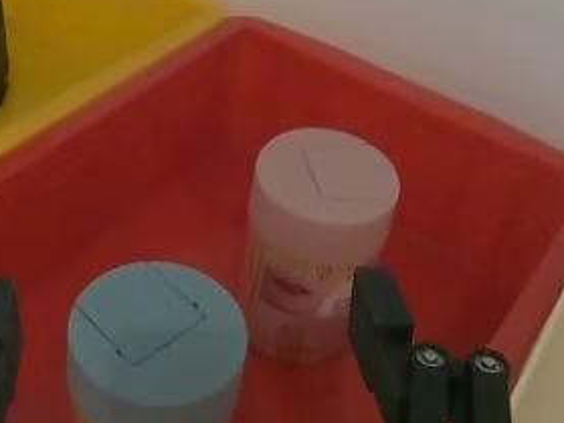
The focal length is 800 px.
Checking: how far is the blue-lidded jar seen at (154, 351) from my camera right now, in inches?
8.3 in

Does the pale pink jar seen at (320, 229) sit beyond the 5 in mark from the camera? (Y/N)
Y

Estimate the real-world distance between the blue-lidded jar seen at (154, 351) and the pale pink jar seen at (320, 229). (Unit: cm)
7.5 cm

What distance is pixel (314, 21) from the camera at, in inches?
16.1 in

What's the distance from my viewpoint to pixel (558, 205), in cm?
32.2 cm

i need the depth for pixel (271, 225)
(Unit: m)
0.271 m

